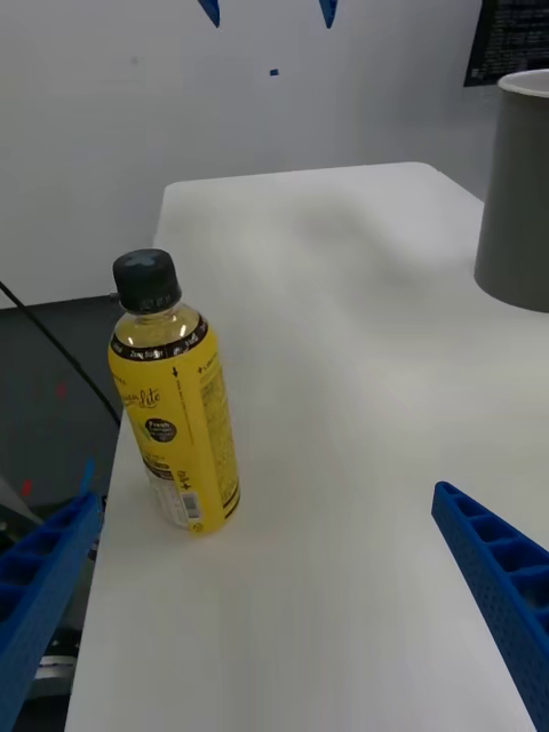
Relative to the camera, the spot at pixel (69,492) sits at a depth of 125.5 cm.
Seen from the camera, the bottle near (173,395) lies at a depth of 24.0 cm.
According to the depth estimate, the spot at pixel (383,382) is 45.7 cm from the camera.
